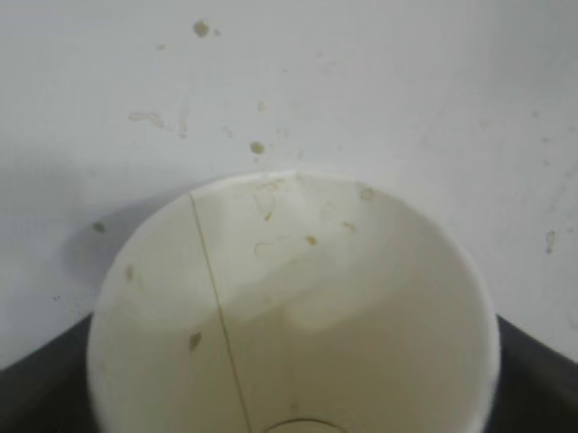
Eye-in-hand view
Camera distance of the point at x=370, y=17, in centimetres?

I'd say 11.1 cm.

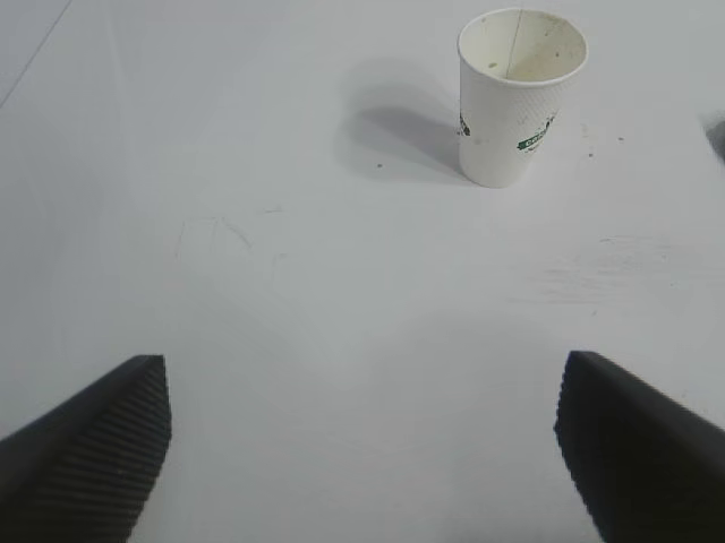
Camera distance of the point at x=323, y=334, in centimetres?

I'd say 41.6 cm.

